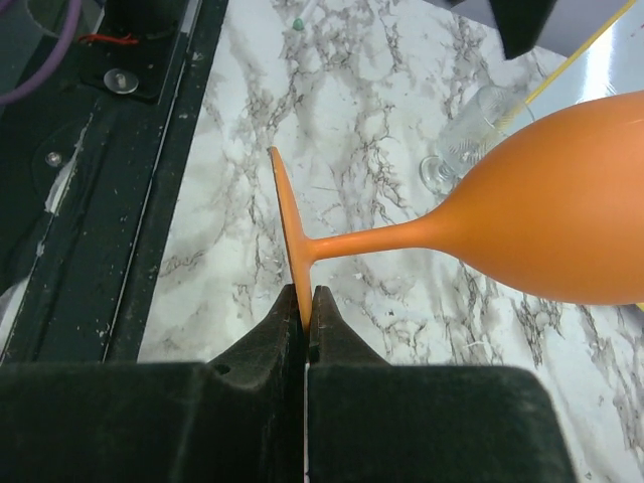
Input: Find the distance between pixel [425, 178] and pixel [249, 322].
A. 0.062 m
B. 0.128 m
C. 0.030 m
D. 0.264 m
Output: D
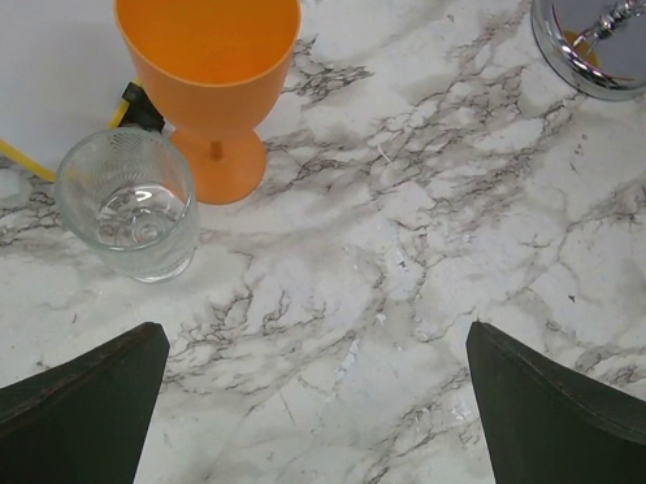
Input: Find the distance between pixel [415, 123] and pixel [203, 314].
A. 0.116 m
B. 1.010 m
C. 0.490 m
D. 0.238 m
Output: D
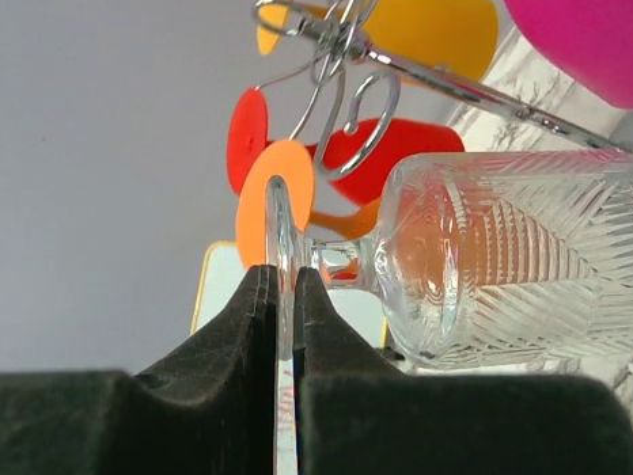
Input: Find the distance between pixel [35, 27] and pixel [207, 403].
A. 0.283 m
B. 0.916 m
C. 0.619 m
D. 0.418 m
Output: C
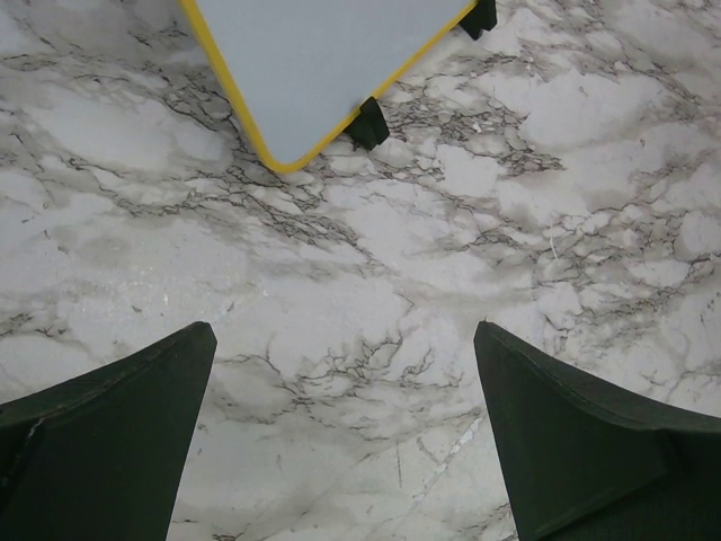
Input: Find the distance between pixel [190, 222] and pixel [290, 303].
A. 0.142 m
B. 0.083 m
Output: B
